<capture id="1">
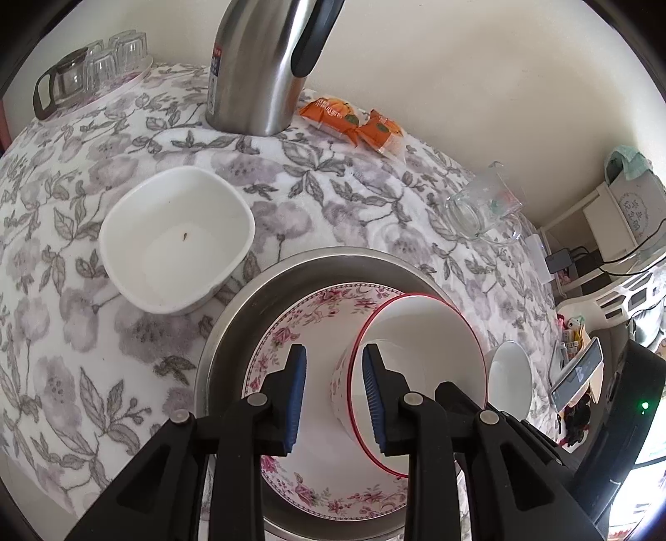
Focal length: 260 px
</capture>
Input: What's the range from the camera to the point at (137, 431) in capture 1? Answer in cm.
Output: 13.5 centimeters.
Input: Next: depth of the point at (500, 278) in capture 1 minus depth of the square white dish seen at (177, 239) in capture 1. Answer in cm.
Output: 16.0 centimeters.
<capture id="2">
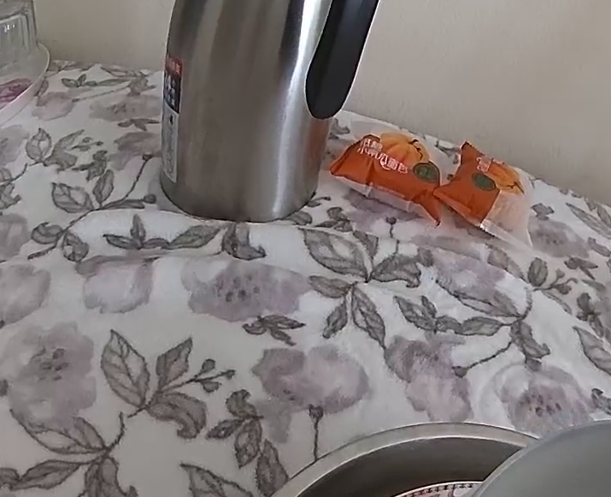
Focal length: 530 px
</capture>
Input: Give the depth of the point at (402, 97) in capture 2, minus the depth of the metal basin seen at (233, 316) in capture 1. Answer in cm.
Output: 39.8 centimeters.
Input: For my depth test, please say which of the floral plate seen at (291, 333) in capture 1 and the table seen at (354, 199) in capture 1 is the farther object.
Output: The table.
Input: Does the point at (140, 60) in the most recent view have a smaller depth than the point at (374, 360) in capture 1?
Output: Nope.
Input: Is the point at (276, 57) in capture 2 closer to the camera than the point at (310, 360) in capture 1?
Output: Nope.
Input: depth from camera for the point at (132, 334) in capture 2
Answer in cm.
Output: 30.5 centimeters.
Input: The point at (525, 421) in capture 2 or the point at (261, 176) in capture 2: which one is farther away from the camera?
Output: The point at (261, 176) in capture 2.
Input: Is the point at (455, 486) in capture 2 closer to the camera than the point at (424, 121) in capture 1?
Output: Yep.
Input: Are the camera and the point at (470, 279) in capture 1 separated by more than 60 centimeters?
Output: Nope.
